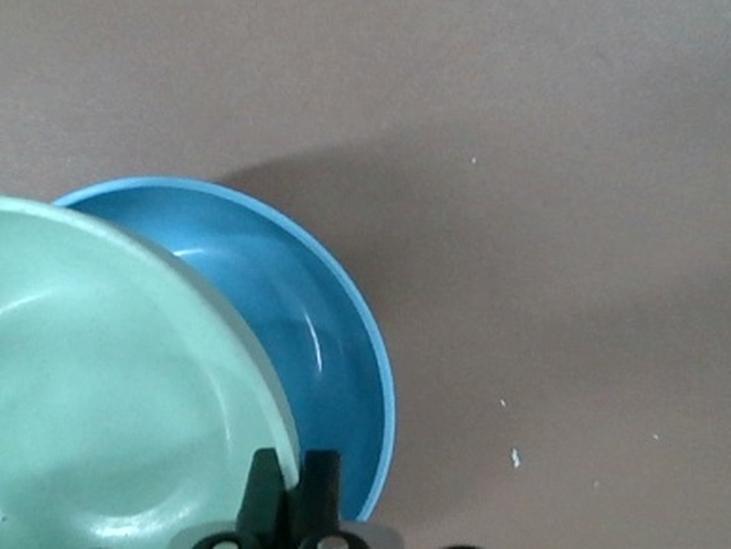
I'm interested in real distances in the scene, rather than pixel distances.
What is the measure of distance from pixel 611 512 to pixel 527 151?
0.13 metres

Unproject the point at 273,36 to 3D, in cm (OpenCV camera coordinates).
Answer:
(-3.1, -7.9, 23.6)

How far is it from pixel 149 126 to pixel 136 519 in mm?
127

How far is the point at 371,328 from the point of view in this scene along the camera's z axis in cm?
20.8

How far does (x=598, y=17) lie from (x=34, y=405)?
199 millimetres

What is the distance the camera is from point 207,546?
120 mm

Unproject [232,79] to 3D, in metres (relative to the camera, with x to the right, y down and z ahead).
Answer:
(-0.045, -0.065, 0.240)

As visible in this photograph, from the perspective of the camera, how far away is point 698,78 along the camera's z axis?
8.98 inches

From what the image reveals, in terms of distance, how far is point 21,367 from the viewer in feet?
0.58

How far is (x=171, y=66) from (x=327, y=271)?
9.0 centimetres

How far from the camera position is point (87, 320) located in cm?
17.4

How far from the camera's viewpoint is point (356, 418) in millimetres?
224

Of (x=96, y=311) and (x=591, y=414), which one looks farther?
(x=591, y=414)

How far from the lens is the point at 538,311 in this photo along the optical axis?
24.6 cm

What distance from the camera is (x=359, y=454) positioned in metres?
0.22

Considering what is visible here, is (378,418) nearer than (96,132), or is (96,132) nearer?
(378,418)

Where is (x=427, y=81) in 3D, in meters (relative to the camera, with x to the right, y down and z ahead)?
(0.020, -0.063, 0.235)

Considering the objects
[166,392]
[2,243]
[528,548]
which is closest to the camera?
[2,243]

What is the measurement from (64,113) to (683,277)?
0.22 metres

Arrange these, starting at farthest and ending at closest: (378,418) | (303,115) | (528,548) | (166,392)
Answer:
(528,548)
(303,115)
(378,418)
(166,392)

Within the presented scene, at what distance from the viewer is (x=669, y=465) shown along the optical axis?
25.3 centimetres

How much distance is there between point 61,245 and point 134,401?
0.04 meters
